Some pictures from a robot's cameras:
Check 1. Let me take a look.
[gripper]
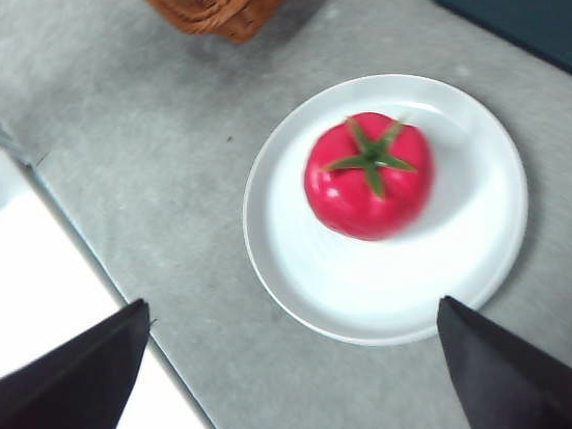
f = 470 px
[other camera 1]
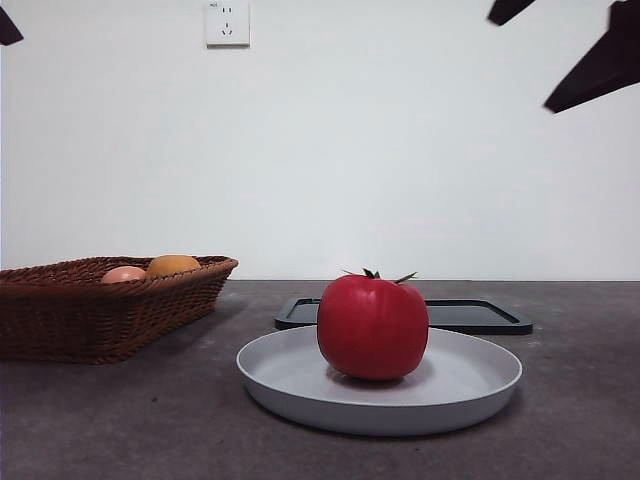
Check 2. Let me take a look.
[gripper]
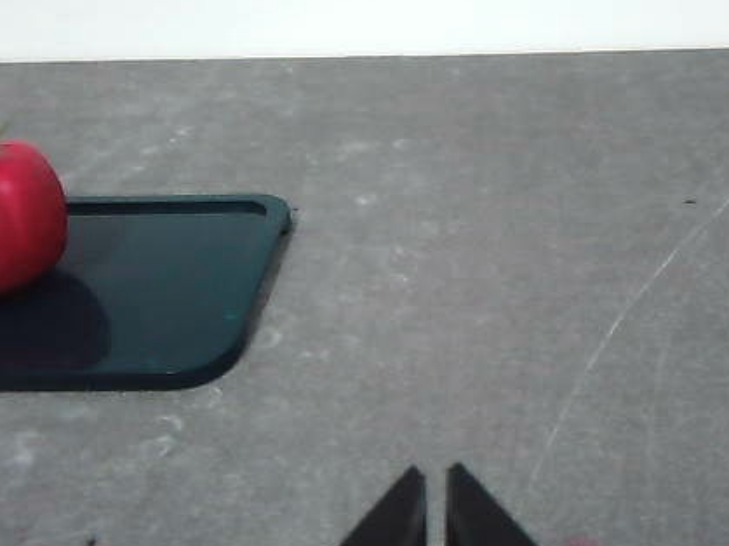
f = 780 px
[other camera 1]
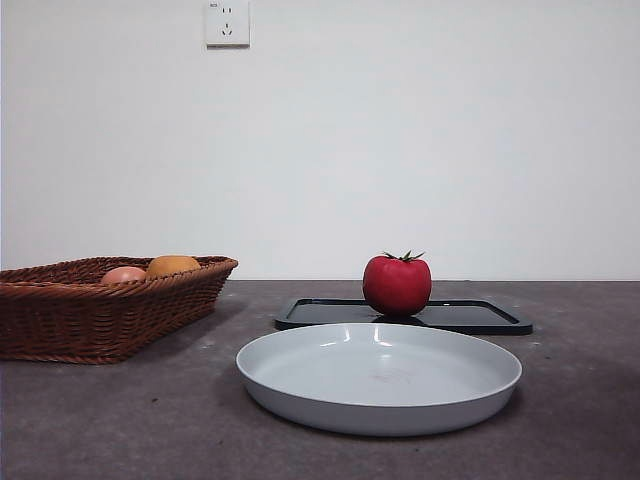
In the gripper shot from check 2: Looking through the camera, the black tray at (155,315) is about 36.5 cm away.
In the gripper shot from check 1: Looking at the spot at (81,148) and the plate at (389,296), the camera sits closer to the plate at (389,296).
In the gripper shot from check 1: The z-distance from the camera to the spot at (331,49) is 37.8 cm.
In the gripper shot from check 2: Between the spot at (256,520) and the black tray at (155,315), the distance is 13.3 cm.
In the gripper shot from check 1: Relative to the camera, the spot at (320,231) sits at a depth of 33.1 cm.
